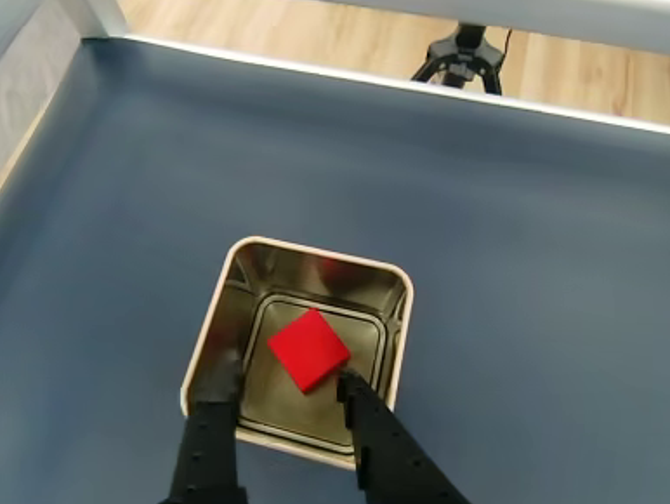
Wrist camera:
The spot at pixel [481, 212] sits 0.243 meters from the camera.
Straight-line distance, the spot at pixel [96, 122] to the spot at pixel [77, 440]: 0.190 meters.
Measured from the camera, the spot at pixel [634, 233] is 0.239 meters away.
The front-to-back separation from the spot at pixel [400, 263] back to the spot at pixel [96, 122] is 0.037 meters.
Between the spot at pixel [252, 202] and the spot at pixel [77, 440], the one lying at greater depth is the spot at pixel [252, 202].
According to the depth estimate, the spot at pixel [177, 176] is 0.252 meters from the camera.
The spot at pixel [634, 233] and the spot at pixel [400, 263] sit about 0.125 meters from each other.
